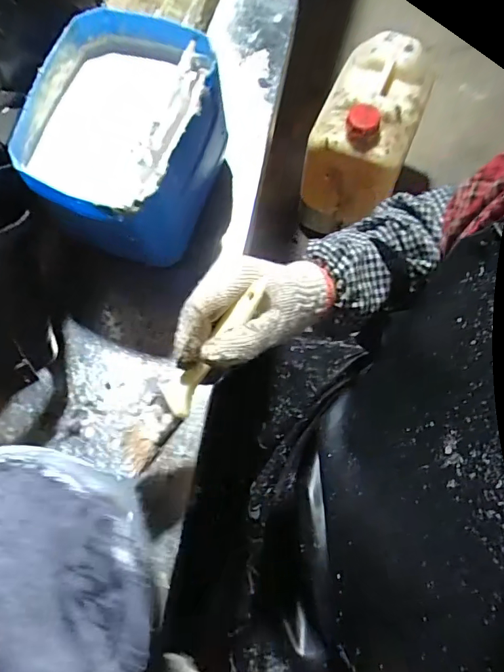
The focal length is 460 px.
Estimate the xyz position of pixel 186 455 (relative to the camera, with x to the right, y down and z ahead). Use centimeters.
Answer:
(-6.0, 10.9, 42.1)

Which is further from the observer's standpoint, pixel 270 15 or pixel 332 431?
pixel 270 15

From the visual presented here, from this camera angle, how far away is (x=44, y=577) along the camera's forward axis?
1.090ft

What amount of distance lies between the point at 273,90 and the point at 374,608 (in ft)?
1.80

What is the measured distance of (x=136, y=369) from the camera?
447 millimetres

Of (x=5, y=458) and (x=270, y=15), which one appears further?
(x=270, y=15)

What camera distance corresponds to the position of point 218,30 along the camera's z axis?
60.0cm

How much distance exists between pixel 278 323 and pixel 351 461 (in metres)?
0.12

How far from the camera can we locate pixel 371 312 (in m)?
0.38

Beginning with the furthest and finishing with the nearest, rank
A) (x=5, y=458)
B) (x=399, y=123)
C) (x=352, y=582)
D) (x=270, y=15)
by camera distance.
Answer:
(x=399, y=123)
(x=270, y=15)
(x=5, y=458)
(x=352, y=582)

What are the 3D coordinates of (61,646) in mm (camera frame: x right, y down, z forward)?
(-131, 212, 318)

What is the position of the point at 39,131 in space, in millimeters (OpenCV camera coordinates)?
(-186, -179, 407)

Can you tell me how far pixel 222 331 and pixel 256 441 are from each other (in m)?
0.35

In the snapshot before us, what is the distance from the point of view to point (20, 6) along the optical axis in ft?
1.30

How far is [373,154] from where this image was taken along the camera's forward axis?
1.00 meters

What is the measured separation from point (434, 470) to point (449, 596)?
0.07 metres

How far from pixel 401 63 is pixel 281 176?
24.01 inches

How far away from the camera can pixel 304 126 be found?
1.50 metres

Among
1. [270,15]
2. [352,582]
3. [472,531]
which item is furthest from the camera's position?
[270,15]

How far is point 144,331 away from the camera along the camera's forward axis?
456 millimetres

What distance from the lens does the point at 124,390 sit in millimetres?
440

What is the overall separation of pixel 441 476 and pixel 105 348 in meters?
0.32
